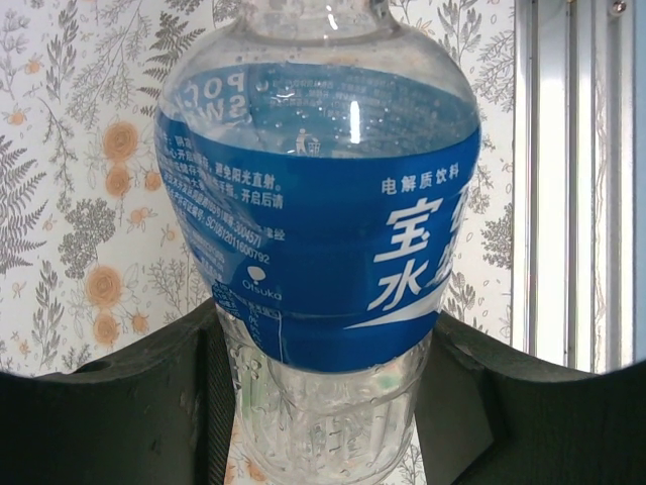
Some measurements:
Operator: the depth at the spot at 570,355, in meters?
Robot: Roughly 0.312 m from the viewpoint.
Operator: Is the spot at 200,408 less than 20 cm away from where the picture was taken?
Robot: Yes.
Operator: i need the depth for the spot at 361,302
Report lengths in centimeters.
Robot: The depth is 6.9 cm.
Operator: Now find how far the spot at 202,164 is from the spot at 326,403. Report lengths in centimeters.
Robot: About 5.8 cm.
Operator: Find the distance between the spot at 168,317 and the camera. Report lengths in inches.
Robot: I'd say 14.8 in.
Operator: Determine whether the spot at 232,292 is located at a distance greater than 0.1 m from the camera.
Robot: No.
